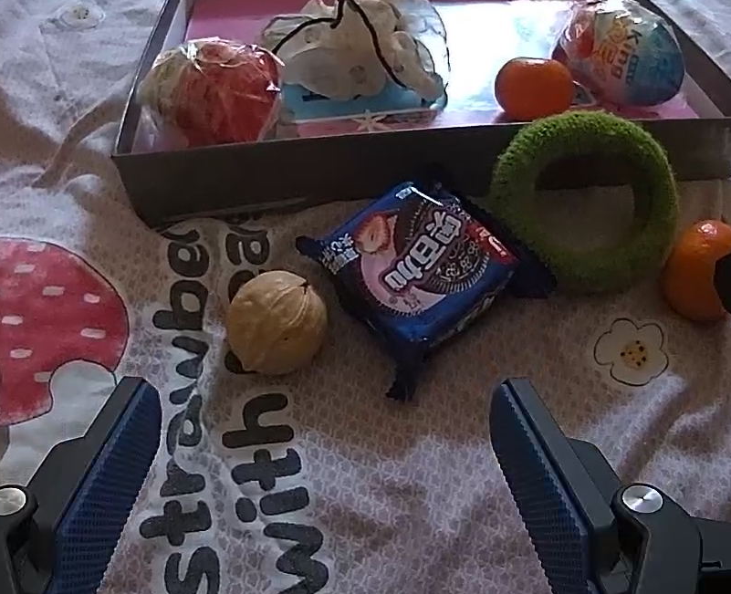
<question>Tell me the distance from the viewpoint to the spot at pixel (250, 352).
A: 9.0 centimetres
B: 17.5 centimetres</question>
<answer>B</answer>
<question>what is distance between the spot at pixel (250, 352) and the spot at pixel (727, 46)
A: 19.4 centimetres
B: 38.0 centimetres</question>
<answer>B</answer>
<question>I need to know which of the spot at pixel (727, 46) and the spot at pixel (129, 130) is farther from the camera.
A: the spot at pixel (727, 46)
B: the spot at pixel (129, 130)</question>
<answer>A</answer>
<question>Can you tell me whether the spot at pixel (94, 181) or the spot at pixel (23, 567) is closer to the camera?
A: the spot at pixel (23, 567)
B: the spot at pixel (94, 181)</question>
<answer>A</answer>
